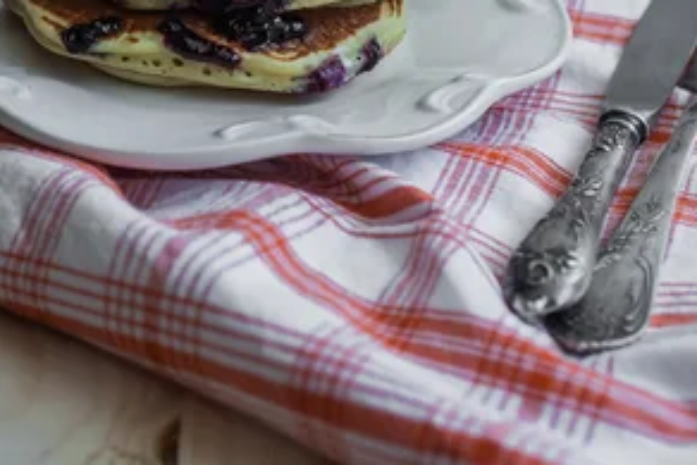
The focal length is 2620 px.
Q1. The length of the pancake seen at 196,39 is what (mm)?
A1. My estimate is 116 millimetres.

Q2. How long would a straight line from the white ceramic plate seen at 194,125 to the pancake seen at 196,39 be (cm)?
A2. The distance is about 2.6 centimetres.

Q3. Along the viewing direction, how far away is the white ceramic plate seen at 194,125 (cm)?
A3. Its depth is about 78.4 centimetres.

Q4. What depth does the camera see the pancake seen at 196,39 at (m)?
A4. Approximately 0.793 metres.

